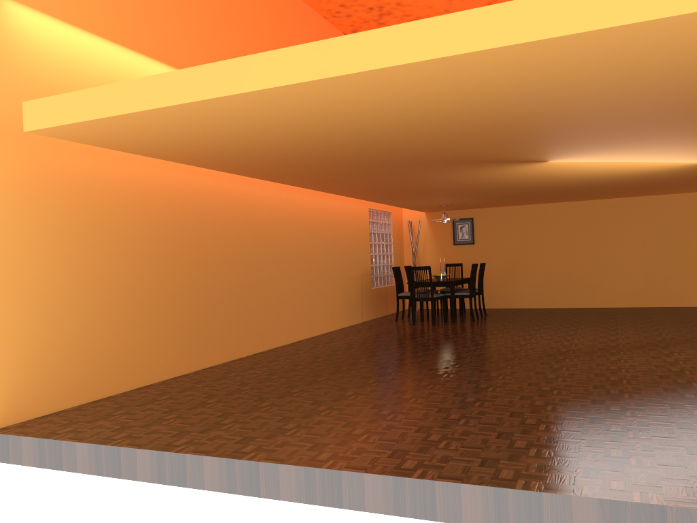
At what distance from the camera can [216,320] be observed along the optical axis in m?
5.65

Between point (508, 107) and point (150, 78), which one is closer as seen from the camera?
point (150, 78)

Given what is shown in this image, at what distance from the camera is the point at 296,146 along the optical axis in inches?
163

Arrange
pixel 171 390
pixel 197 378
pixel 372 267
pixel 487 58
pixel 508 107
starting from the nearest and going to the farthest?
pixel 487 58
pixel 508 107
pixel 171 390
pixel 197 378
pixel 372 267

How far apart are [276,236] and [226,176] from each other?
3.51 ft

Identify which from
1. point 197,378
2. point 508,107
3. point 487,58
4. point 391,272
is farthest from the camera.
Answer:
point 391,272

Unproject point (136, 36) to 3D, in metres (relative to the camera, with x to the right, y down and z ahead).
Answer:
(-1.70, -1.80, 4.83)

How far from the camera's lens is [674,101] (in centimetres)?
332

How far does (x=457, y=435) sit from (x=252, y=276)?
142 inches

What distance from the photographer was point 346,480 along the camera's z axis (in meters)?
2.63

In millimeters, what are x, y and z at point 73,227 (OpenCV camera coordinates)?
(-1905, -238, 4186)

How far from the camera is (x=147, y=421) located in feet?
11.9

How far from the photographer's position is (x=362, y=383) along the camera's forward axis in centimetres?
448

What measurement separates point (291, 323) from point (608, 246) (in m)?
5.49

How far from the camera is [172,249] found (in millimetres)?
5122

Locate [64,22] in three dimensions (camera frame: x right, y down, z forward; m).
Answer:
(-1.97, -1.66, 4.18)

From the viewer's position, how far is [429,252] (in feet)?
35.1

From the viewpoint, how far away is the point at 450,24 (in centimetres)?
241

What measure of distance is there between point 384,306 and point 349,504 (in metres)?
7.21

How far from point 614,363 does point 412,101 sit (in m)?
3.00

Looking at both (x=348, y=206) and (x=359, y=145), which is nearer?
(x=359, y=145)

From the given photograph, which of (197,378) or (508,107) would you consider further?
(197,378)

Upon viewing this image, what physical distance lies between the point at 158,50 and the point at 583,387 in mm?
4231
